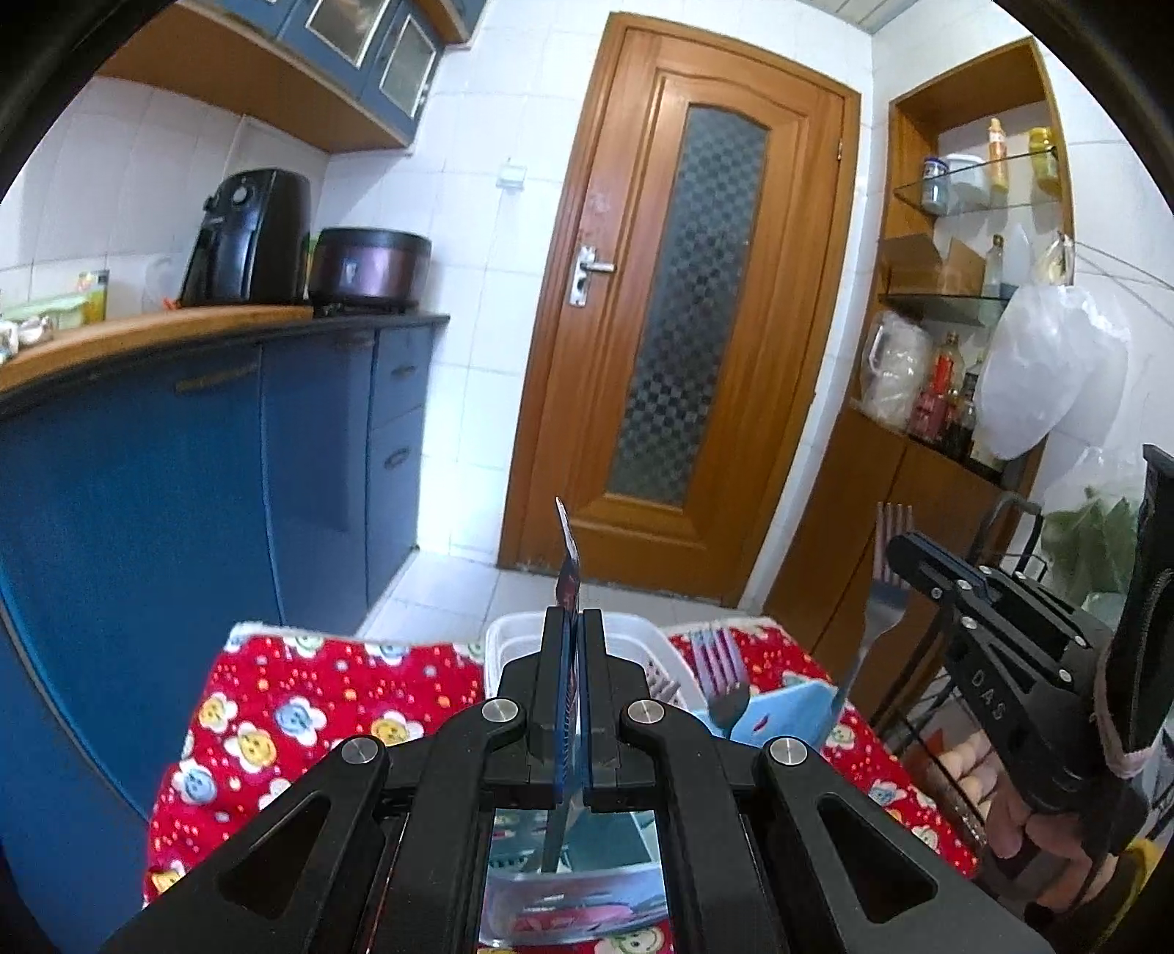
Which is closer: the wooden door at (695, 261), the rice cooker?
The rice cooker
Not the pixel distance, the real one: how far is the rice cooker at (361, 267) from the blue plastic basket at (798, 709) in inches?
~44.1in
